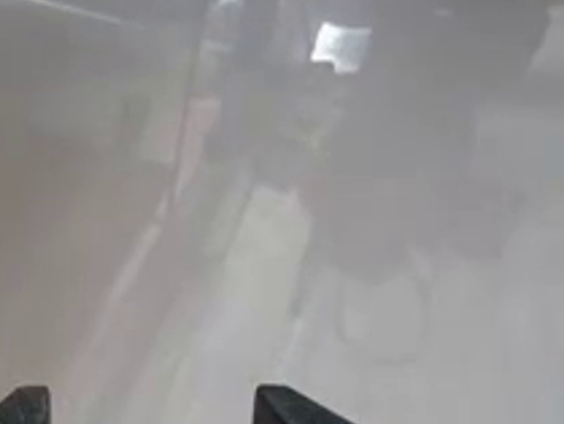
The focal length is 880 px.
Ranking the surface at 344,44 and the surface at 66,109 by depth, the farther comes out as the surface at 344,44.
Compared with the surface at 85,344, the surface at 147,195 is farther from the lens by 6.4 cm.
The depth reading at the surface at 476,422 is 26.4 cm.
